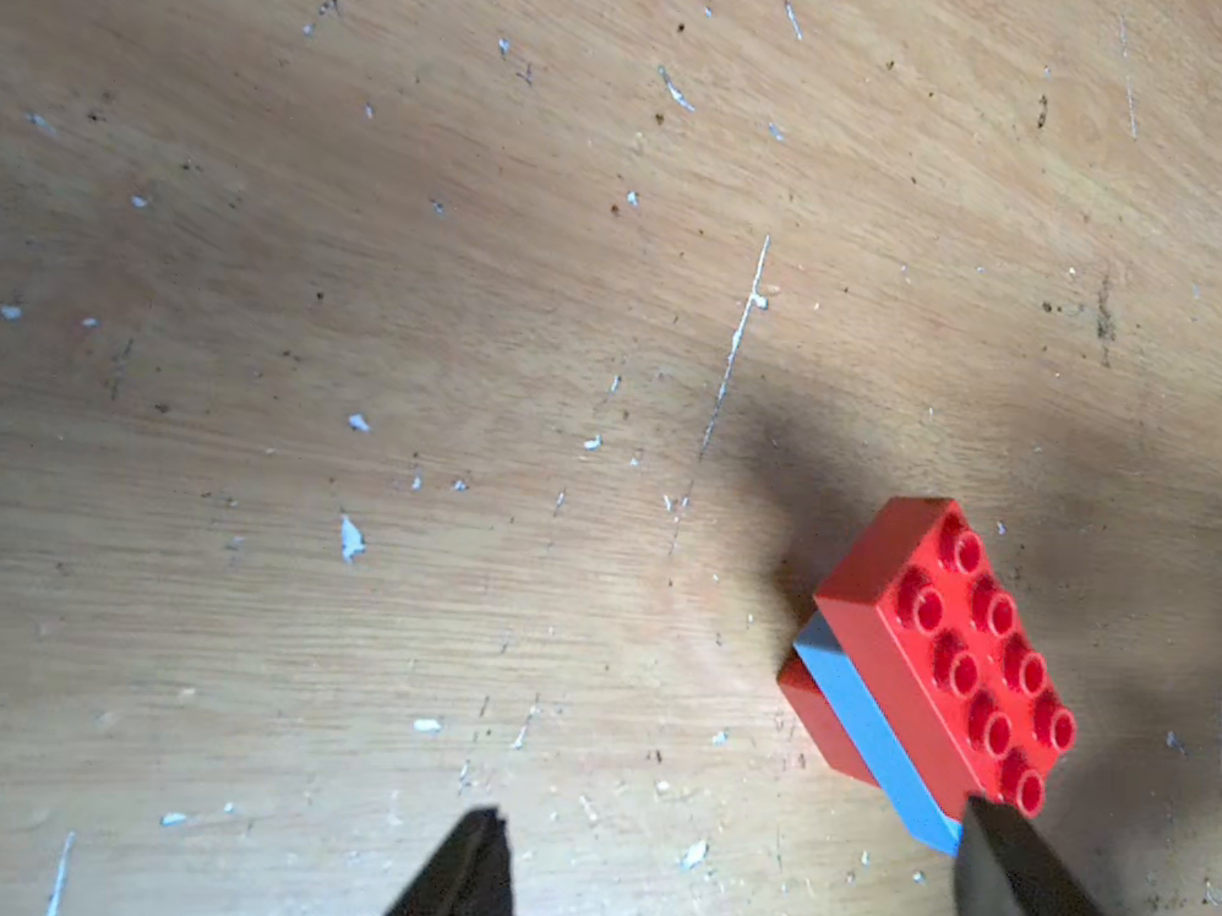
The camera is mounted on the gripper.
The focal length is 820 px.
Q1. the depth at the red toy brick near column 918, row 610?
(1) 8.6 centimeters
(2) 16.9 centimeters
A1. (2) 16.9 centimeters

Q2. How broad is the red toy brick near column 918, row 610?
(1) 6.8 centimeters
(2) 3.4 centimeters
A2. (2) 3.4 centimeters

